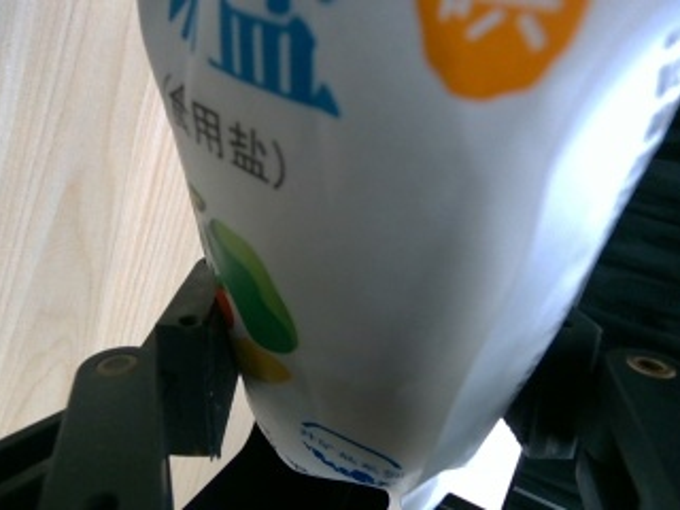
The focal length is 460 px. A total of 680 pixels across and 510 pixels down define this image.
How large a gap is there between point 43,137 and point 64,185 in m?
0.022

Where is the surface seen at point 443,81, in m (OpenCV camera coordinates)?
(0.009, -0.015, 0.041)

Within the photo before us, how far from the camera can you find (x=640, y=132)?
0.048 m

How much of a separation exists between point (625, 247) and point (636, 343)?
370 millimetres

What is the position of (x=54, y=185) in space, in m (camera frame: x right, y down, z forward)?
(-0.113, -0.027, 0.175)

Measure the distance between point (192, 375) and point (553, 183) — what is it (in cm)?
6.0

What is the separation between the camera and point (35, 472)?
0.061 metres

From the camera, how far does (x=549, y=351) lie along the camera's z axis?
7.8 centimetres

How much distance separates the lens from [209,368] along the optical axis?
0.075 meters

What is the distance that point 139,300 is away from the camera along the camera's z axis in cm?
25.2

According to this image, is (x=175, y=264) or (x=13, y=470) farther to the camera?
(x=175, y=264)

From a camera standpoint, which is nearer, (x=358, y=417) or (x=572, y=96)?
(x=572, y=96)

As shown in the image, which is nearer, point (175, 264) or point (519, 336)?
point (519, 336)

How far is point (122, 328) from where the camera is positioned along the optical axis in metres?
0.244

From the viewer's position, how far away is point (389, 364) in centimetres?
6.4

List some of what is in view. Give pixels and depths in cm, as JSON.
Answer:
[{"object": "bag", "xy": [415, 232], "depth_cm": 5.1}]

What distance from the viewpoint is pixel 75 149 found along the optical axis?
0.178 m
